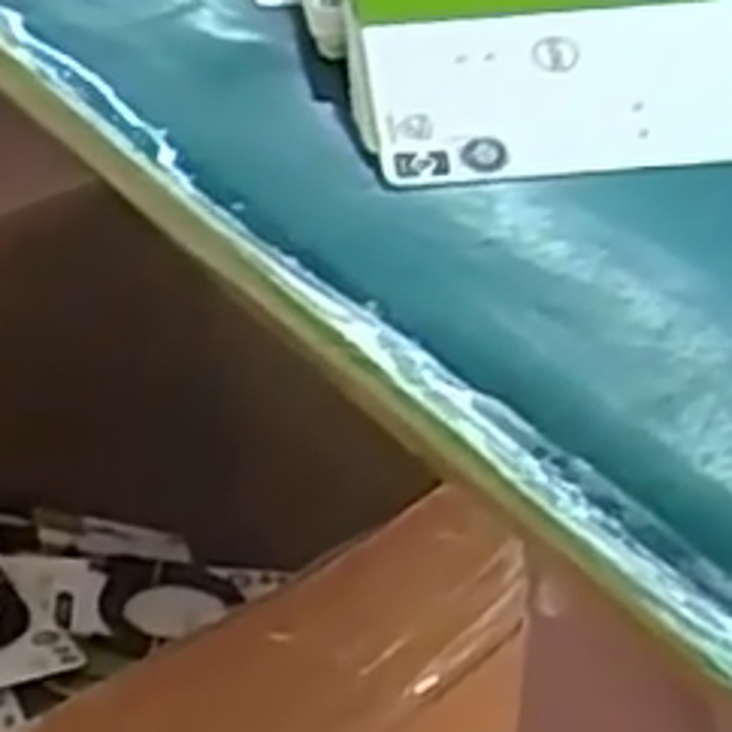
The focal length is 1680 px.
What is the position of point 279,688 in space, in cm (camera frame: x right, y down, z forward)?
(-4.1, 15.3, 79.5)

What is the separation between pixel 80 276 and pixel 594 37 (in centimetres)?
45.3

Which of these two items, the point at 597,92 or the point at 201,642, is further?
the point at 201,642

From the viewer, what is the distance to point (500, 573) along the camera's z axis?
90.7cm

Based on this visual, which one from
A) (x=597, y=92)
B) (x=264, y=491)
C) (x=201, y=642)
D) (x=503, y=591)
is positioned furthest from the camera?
(x=264, y=491)

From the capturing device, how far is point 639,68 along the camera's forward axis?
0.586m

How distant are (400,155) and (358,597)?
0.300m

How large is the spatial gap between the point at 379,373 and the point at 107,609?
49.6 cm

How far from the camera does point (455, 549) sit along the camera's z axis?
2.809 feet

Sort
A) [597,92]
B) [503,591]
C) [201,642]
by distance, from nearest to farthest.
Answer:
1. [597,92]
2. [201,642]
3. [503,591]

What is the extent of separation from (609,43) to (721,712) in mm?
812

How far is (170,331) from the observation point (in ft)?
3.369

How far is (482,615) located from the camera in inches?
35.74

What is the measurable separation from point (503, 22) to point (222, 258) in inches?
5.75

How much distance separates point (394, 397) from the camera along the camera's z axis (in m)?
0.467

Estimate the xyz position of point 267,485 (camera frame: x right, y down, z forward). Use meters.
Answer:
(-0.066, 0.081, 1.132)

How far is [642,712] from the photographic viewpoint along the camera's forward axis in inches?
51.71

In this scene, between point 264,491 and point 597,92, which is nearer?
point 597,92

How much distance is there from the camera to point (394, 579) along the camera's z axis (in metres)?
0.827

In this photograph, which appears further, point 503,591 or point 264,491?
point 264,491

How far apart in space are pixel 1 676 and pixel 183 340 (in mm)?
267

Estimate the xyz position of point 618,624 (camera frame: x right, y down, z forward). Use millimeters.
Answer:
(190, 196, 1289)

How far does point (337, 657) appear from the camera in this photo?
819 mm
